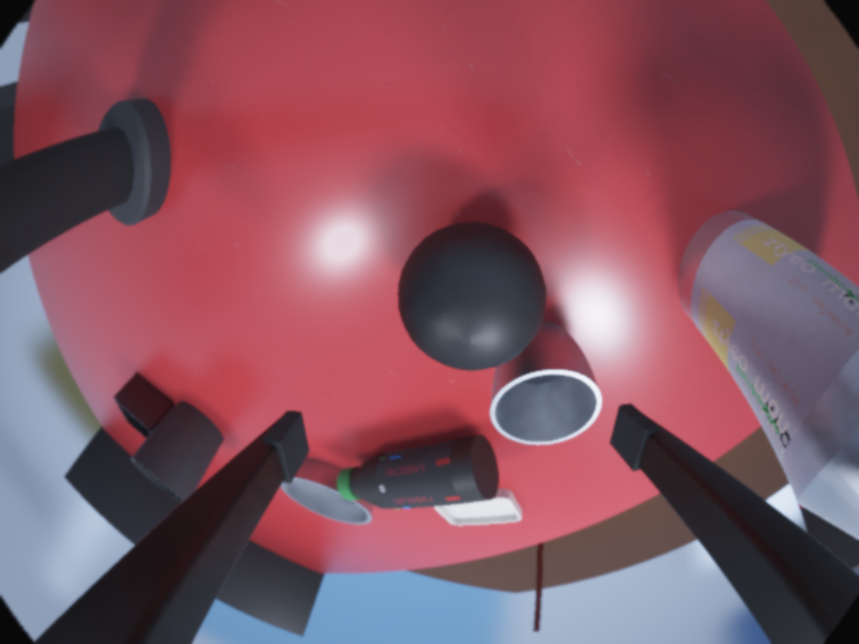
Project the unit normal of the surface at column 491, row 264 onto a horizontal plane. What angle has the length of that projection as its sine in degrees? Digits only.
50

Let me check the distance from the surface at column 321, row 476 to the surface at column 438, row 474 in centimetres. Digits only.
14

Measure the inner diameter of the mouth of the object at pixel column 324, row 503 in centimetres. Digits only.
10

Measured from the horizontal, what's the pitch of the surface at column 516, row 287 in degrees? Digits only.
48

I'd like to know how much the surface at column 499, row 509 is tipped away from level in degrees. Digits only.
2

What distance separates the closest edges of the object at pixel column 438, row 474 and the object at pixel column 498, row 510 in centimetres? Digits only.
5

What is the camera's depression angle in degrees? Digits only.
55

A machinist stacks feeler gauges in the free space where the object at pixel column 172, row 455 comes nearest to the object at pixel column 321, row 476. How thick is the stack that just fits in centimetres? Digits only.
10

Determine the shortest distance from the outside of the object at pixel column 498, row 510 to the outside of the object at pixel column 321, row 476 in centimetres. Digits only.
6

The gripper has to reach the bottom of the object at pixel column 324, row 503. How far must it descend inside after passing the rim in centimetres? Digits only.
2

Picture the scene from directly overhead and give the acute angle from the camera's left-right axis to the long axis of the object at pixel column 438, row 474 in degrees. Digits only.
31

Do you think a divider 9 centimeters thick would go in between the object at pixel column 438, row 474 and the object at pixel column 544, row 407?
no

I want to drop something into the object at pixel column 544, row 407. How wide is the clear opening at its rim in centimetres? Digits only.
5

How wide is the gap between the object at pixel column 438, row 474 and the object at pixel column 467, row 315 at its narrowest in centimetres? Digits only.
8

